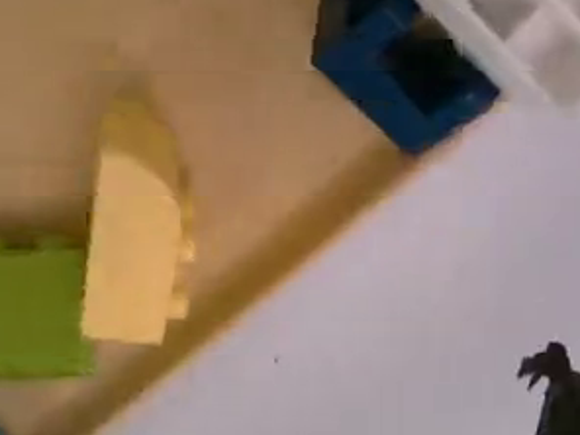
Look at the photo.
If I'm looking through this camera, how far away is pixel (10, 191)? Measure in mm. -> 190 mm.
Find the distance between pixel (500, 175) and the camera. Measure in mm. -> 212 mm.
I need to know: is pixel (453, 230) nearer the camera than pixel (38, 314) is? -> No.
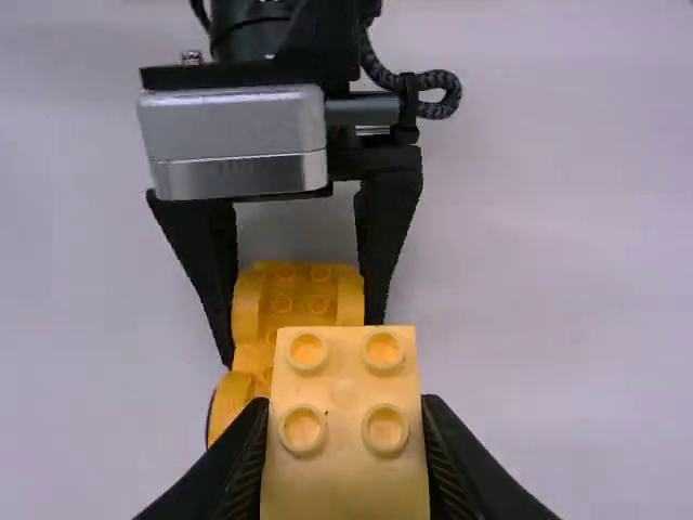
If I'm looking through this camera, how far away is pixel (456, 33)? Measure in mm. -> 354 mm.
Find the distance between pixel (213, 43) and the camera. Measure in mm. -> 163 mm.
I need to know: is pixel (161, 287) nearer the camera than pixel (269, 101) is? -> No.
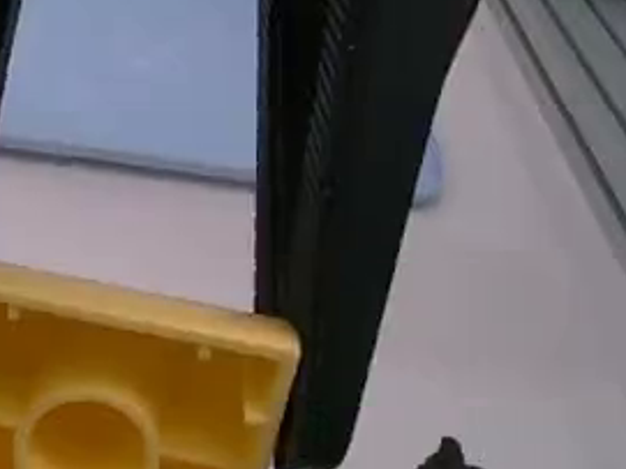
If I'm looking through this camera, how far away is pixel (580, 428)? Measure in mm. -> 450 mm.
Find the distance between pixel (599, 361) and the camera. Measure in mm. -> 491 mm.
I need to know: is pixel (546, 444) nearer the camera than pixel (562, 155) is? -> Yes.
